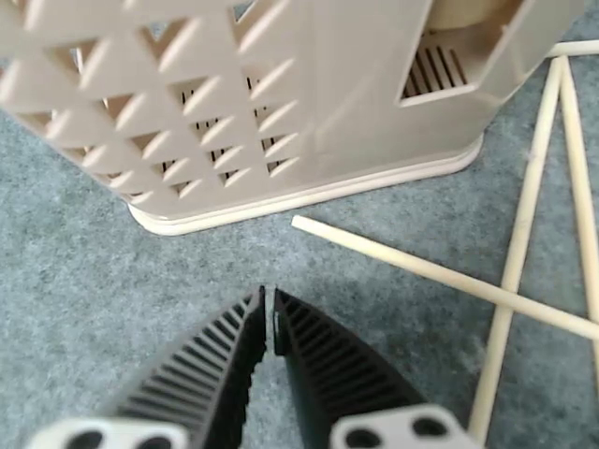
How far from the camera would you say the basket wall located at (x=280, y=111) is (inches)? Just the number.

4.6

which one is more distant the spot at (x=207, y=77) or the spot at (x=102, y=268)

spot at (x=102, y=268)

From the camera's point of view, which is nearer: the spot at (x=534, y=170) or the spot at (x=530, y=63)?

spot at (x=530, y=63)

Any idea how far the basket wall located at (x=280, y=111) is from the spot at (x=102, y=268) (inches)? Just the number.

4.0

